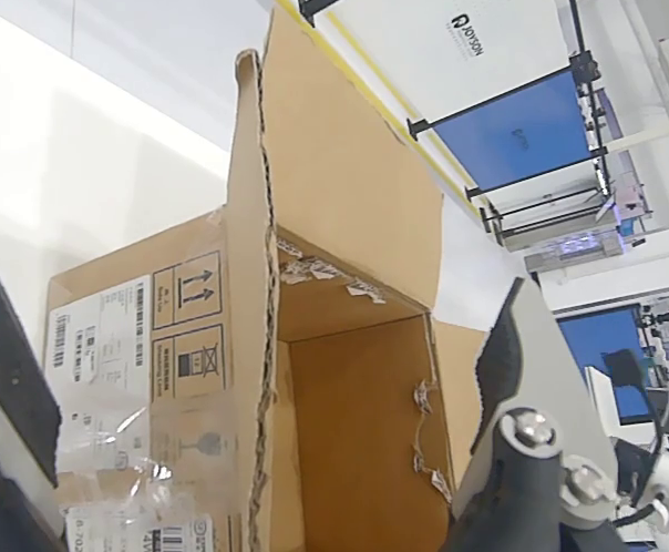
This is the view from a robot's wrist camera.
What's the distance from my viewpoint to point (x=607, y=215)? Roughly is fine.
About 596 centimeters.

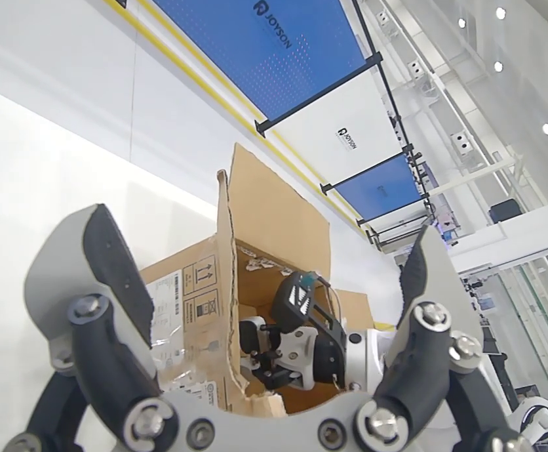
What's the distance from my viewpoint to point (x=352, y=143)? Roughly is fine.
About 324 centimeters.

